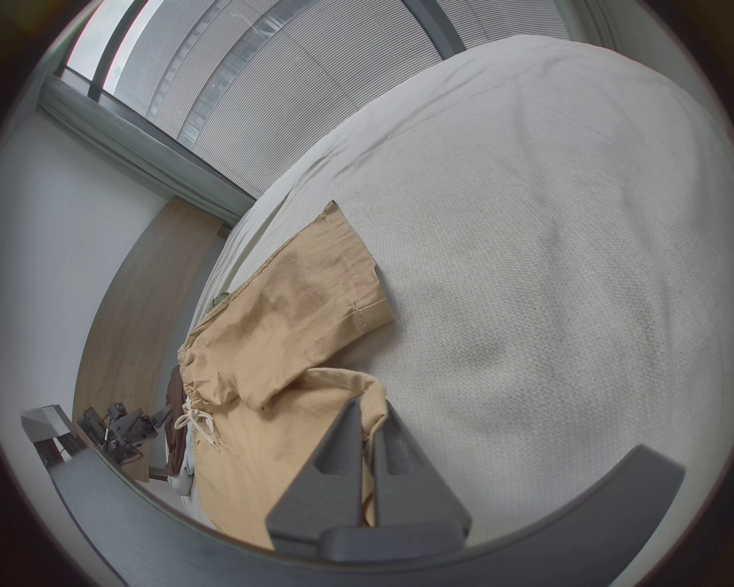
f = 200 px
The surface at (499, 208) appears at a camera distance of 118 millimeters.
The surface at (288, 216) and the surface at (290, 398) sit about 384 millimeters from each other.
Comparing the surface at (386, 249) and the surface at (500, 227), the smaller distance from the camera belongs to the surface at (500, 227).
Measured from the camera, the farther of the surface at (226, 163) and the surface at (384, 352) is the surface at (226, 163).
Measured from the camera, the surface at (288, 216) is 402 millimeters away.
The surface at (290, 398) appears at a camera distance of 133 millimeters.
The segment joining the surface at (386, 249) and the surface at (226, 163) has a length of 1330 millimeters.
